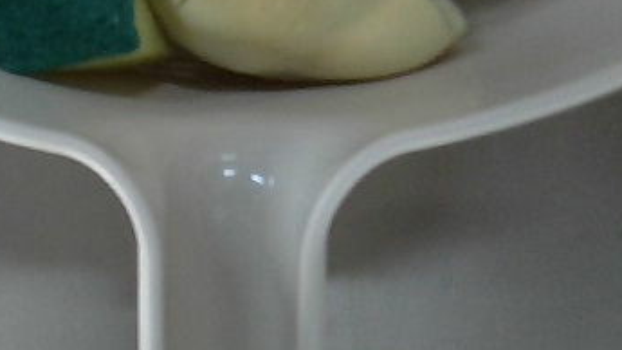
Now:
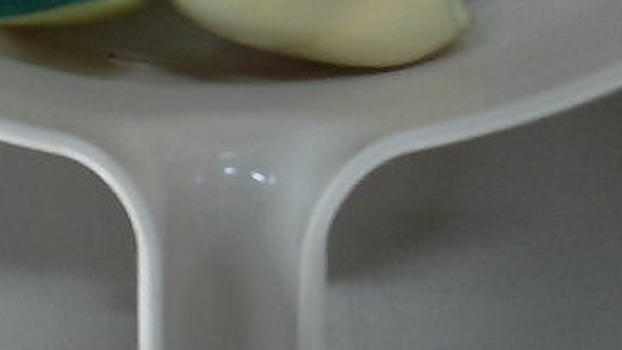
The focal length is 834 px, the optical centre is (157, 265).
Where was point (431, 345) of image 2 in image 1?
[431, 339]
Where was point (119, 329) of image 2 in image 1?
[121, 323]
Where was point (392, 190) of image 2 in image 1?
[391, 184]
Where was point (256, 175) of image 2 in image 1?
[256, 177]
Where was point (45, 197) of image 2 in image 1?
[48, 192]
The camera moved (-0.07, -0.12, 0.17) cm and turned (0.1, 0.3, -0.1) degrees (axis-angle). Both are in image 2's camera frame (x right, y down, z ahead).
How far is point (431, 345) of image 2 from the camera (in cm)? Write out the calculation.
In image 1: (431, 339)
Lens distortion: small
Corrected for the turn = (431, 339) rotated by (-0.1, -0.3, 0.1) degrees = (426, 341)
Disparity in x = 426 - 431 = -5 px, too small to triangulate
Depth ~ 20.7 cm
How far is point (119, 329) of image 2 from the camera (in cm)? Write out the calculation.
In image 1: (121, 323)
Lens distortion: small
Corrected for the turn = (121, 323) rotated by (-0.1, -0.3, 0.1) degrees = (117, 324)
Disparity in y = 324 - 329 = -5 px, too small to triangulate
Depth ~ 21.1 cm
